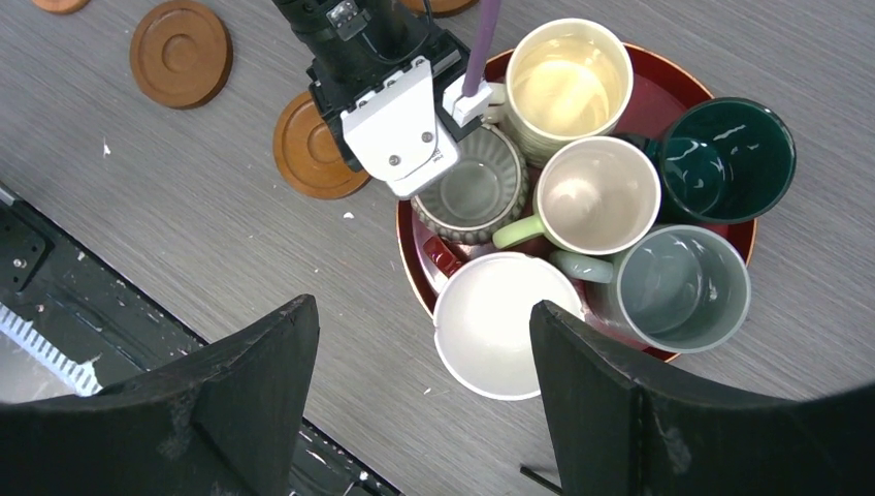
To line up with the glossy red tray at (667,92), the gripper must shift right.
In this image, the depth of the glossy red tray at (667,92) is roughly 39 centimeters.
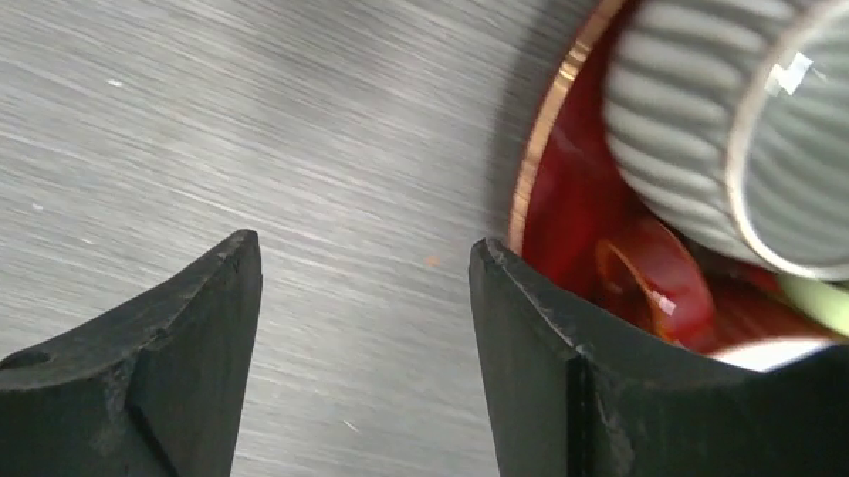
To line up with the grey-white ribbed cup at (828,115), the gripper must shift right.
In this image, the depth of the grey-white ribbed cup at (828,115) is roughly 20 centimeters.
